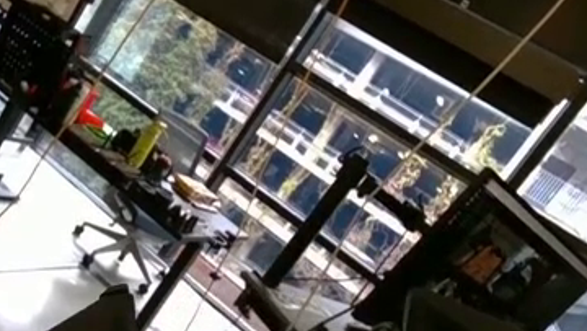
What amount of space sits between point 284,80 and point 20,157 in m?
1.92

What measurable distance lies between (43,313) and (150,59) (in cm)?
214.7

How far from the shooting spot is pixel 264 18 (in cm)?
372.7

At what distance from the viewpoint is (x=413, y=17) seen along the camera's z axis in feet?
11.35

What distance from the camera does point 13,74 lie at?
229.5 centimetres

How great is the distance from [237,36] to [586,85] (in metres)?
2.14

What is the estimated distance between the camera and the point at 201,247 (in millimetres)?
2419

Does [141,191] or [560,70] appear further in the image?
[560,70]

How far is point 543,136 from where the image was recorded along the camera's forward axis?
3.34 metres

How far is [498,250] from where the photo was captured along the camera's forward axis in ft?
3.61

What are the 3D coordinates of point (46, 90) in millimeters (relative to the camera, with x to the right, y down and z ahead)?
(-1111, -341, 2284)

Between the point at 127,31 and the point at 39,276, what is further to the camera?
the point at 127,31

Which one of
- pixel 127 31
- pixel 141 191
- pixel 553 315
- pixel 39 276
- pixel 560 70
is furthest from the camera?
pixel 127 31

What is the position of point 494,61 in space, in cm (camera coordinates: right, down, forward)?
(116.3, -60.2, 335.4)

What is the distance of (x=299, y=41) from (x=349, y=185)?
250.3 centimetres

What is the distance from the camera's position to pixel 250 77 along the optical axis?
3731mm

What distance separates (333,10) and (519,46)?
114.0 cm

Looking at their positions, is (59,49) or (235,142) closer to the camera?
(59,49)

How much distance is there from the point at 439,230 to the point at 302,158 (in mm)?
2639

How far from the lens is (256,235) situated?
141.35 inches

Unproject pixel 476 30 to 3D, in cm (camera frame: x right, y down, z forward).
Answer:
(106.5, -79.0, 338.2)

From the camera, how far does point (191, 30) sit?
3.83 m

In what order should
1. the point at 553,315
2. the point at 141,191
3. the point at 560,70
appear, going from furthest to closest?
1. the point at 560,70
2. the point at 141,191
3. the point at 553,315
